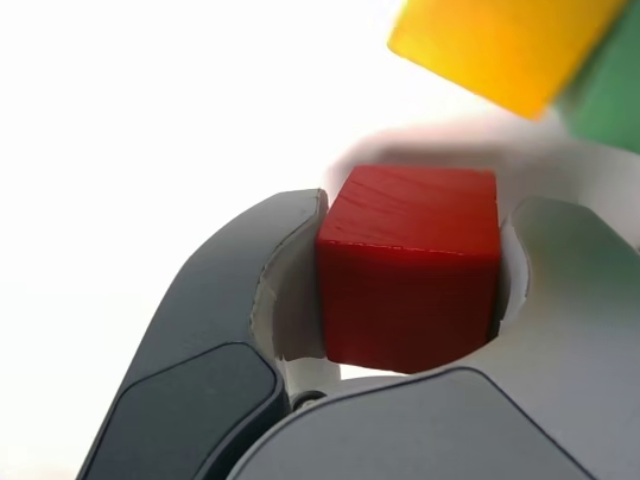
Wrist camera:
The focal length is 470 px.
Is the spot at pixel column 176, row 313 more in the foreground than the spot at pixel column 197, row 194?
=> Yes.
Need to know the nearer one: the spot at pixel column 253, row 420 or the spot at pixel column 82, row 45.
=> The spot at pixel column 253, row 420.
I'd like to know which is nearer the camera: the spot at pixel column 69, row 311 or the spot at pixel column 118, row 57.
=> The spot at pixel column 118, row 57.
What depth does the camera see the spot at pixel column 632, row 12 at, in inches?
=> 3.5 inches.
